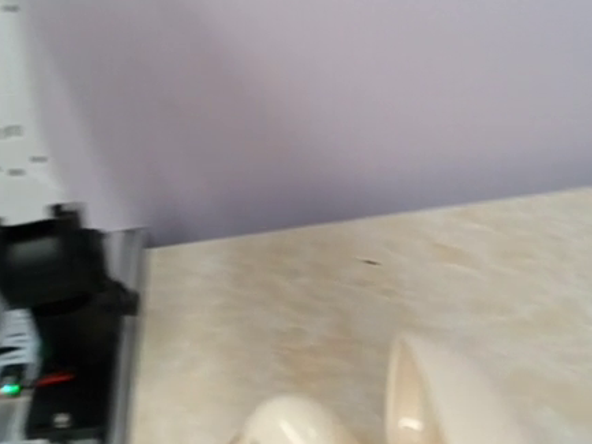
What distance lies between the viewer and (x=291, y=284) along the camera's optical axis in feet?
2.164

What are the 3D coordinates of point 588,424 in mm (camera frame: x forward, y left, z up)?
(471, -212, -145)

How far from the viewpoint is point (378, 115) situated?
0.760 meters

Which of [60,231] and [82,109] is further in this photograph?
[82,109]

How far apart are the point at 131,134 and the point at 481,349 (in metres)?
0.421

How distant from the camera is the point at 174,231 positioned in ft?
2.602

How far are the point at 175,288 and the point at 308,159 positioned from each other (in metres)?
0.214

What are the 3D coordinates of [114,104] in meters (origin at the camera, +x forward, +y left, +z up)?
(0.713, 0.190, 0.124)

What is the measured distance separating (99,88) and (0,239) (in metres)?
0.271

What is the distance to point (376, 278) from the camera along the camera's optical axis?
65.8 centimetres

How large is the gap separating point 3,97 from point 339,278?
1.148ft

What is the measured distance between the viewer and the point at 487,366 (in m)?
0.536

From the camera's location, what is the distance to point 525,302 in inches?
23.74

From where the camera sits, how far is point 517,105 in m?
0.777

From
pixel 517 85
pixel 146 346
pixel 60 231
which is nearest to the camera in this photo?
pixel 60 231

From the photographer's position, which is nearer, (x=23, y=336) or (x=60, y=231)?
(x=60, y=231)

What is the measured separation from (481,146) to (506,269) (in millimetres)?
199

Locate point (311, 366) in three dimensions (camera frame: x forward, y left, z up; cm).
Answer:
(55.5, -1.2, -11.7)

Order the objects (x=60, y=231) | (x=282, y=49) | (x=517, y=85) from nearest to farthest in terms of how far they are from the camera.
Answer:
1. (x=60, y=231)
2. (x=282, y=49)
3. (x=517, y=85)

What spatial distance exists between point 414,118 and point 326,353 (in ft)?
1.044

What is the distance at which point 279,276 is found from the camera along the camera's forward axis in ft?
2.213

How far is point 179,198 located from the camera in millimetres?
775
